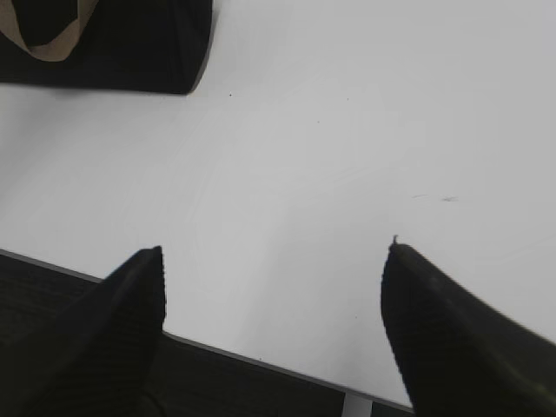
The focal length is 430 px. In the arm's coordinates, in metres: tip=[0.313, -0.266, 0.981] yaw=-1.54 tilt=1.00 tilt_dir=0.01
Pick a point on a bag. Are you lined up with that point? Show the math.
Bag: at (145, 45)
Spot straight below the gripper: (260, 397)
Gap right in the image ≈ -0.112 m
Gap up in the image ≈ 0.302 m
Image right, in the arm's axes = (cos(yaw), sin(yaw)) = (cos(-1.54), sin(-1.54)) = (0.031, -1.000)
Image up, in the arm's axes = (-sin(yaw), cos(yaw)) = (1.000, 0.031)
Move = gap right × image right + gap up × image up = -0.112 × (0.031, -1.000) + 0.302 × (1.000, 0.031) = (0.299, 0.121) m
Goal = tip + move = (0.313, -0.266) + (0.299, 0.121) = (0.612, -0.145) m
Distance to move = √(0.299² + 0.121²) = 0.323 m
Lined up (within 0.02 m)? 0.323 ≥ 0.02, so no
